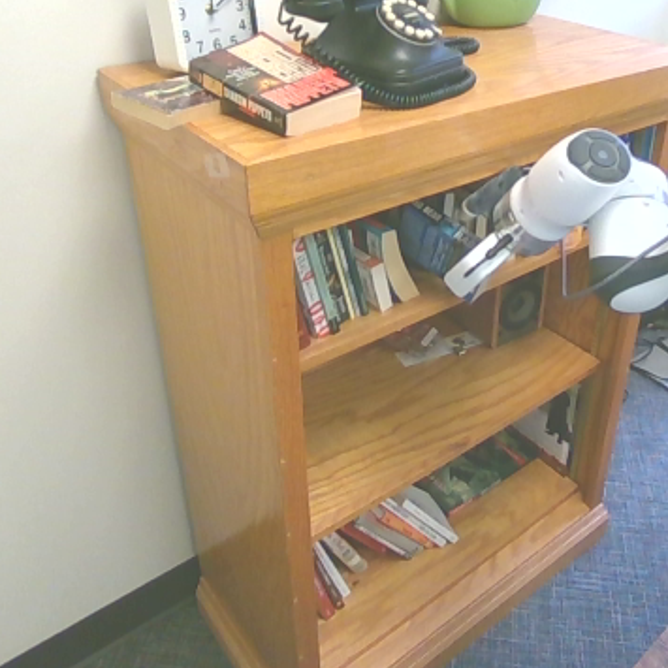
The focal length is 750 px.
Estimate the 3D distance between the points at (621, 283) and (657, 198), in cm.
11.3
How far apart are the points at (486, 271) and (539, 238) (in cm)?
7.5
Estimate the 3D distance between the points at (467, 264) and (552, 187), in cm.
15.3
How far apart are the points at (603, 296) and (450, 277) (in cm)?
19.7
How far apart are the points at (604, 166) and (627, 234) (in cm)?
8.4
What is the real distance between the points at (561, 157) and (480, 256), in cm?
16.4
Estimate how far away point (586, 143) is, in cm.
80.1
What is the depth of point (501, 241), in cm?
90.0
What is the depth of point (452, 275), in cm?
93.6
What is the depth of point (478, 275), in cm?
90.8
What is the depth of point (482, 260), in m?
0.886
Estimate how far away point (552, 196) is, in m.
0.824
